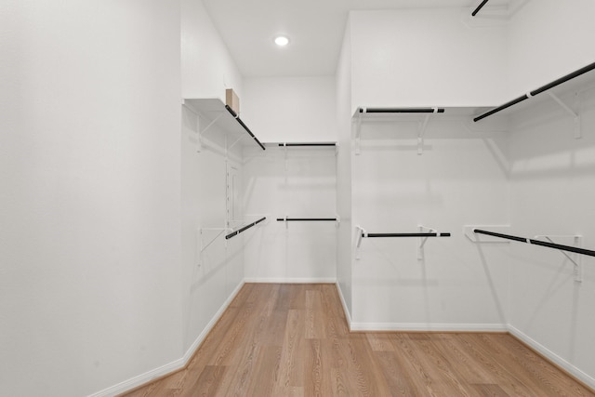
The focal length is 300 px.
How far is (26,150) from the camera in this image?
139cm

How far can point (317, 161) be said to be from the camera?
13.5 ft

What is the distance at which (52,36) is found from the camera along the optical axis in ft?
4.85

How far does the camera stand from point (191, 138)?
2246mm

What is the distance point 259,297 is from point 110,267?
6.70 ft

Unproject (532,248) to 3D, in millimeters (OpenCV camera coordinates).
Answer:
(1820, 389, 2307)

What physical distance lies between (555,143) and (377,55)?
1.49 metres

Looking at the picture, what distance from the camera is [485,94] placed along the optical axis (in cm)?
255

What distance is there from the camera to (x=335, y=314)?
9.87 ft

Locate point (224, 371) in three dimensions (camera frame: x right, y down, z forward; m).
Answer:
(-0.50, 1.18, 2.03)

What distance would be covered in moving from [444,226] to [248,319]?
2.02 meters

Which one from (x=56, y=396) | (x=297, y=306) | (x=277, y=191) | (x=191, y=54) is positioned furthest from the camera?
(x=277, y=191)

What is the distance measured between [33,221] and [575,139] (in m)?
3.14

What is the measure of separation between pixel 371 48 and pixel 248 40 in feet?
4.48

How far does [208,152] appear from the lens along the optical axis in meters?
2.62

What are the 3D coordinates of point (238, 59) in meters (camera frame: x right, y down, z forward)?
(-0.72, -1.69, 3.61)

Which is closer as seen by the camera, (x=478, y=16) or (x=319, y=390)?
(x=319, y=390)

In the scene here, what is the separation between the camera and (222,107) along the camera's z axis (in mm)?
2234

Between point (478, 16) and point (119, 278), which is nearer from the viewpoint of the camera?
point (119, 278)

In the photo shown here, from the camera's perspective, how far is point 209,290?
264 centimetres

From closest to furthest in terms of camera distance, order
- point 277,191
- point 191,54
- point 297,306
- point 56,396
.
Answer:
point 56,396 < point 191,54 < point 297,306 < point 277,191

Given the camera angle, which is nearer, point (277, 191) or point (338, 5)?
point (338, 5)

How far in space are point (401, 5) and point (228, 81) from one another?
186 cm
